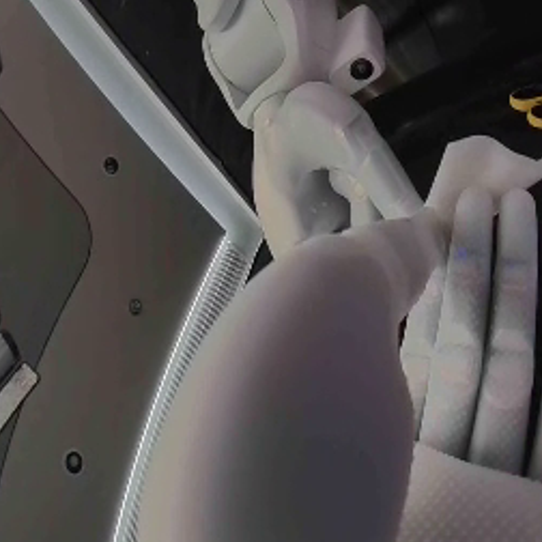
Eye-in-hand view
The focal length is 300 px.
the spot at pixel [173, 160] z-depth: 1.49 metres.
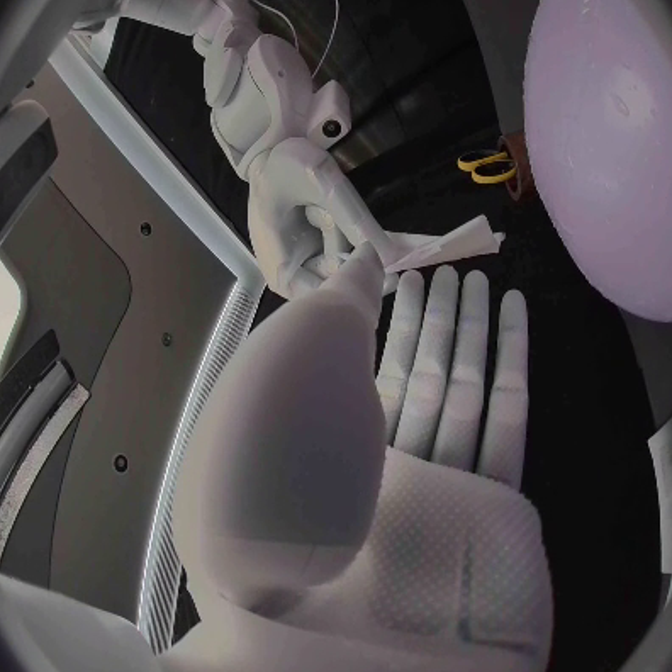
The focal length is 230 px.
the yellow-handled scissors at [489, 168] z-depth: 0.25 metres.
